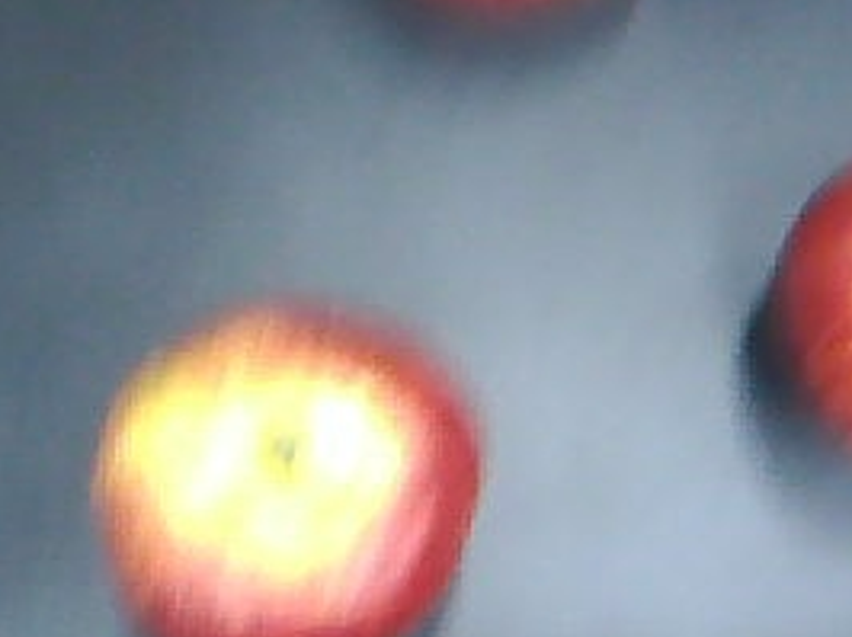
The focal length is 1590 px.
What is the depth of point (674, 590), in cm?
35.0
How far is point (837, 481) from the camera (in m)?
0.357
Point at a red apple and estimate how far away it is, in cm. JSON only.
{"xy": [293, 456], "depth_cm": 27.4}
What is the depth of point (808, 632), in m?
0.350
